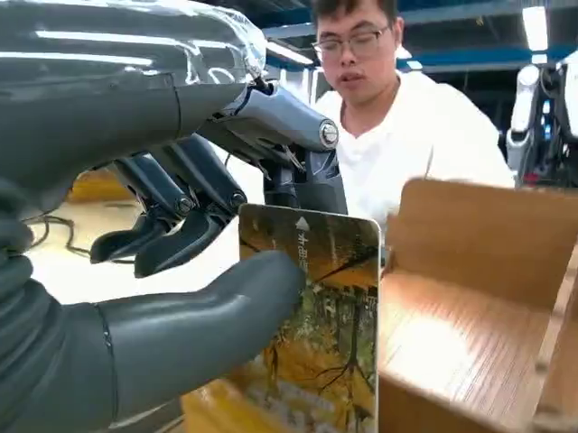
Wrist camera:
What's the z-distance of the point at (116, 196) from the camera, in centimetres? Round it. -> 93 centimetres.
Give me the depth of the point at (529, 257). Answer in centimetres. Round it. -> 19 centimetres.
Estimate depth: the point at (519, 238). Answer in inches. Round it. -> 8 inches.
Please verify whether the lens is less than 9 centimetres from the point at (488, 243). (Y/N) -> N.
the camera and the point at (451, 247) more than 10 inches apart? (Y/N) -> N.
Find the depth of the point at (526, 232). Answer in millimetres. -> 188 millimetres.
